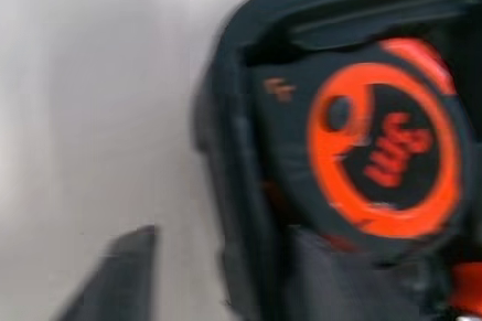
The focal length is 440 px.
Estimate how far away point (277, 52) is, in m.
0.108
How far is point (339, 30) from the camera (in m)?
0.112
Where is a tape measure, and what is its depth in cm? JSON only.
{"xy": [364, 128], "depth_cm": 10.5}
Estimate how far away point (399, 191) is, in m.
0.106
